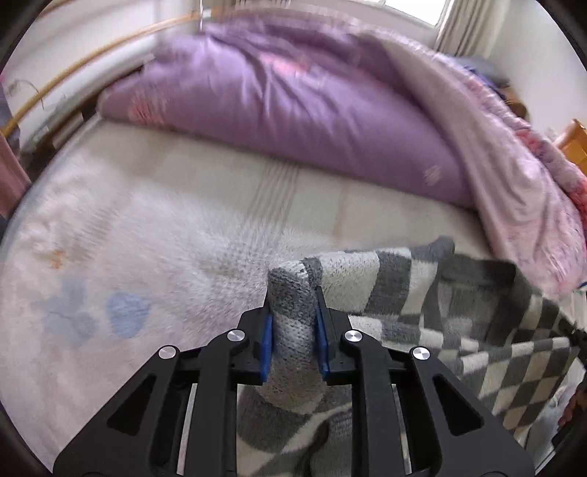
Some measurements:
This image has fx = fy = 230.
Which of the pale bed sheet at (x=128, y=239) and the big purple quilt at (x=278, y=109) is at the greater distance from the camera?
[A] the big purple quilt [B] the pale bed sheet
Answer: [A] the big purple quilt
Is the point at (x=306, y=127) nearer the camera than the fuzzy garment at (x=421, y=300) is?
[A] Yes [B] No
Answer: [B] No
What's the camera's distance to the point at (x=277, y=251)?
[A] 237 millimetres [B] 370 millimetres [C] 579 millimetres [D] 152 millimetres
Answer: [A] 237 millimetres
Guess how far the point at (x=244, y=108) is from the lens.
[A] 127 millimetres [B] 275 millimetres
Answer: [B] 275 millimetres
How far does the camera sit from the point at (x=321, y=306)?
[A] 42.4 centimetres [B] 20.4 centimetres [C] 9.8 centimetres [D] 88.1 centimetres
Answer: [C] 9.8 centimetres
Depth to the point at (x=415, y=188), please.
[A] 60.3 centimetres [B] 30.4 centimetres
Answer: [B] 30.4 centimetres
